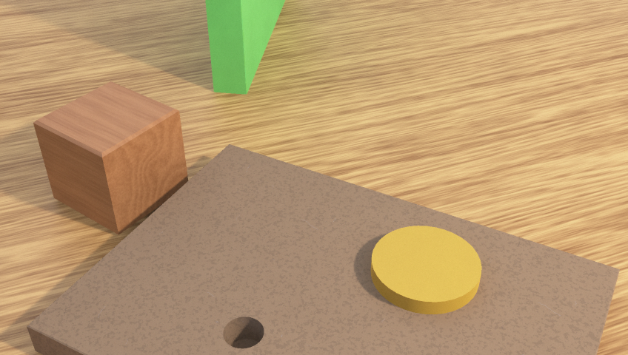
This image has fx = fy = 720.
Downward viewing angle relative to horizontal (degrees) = 37
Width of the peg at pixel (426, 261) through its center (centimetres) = 4.7
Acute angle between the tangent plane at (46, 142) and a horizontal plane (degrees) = 90
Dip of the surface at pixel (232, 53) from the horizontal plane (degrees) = 90
